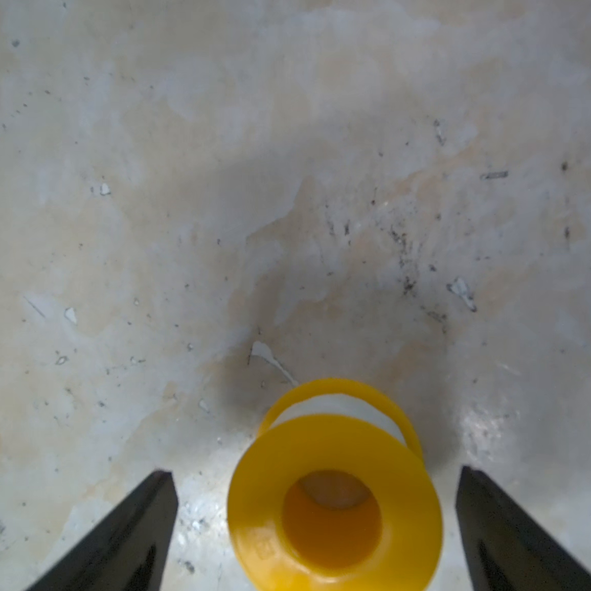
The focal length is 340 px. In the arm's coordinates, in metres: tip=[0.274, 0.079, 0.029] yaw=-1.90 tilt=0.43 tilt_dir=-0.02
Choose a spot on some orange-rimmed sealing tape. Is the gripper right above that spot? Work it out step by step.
Orange-rimmed sealing tape: pixel (357, 556)
Going straight down, the gripper lands at: (304, 491)
Gap right in the image: about 0.014 m
Gap up in the image: about -0.017 m
Image right, in the arm's axes = (cos(yaw), sin(yaw)) = (cos(-1.90), sin(-1.90)) = (-0.323, -0.946)
Image up, in the arm's axes = (-sin(yaw), cos(yaw)) = (0.946, -0.323)
Move = gap right * image right + gap up * image up = 0.014 * (-0.323, -0.946) + (-0.017) * (0.946, -0.323) = (-0.021, -0.008) m
New position = tip + move = (0.274, 0.079) + (-0.021, -0.008) = (0.253, 0.071) m
Length of the move = sqrt((-0.021)^2 + (-0.008)^2) = 0.022 m
Lined up (within 0.02 m)? 0.022 >= 0.02, so no
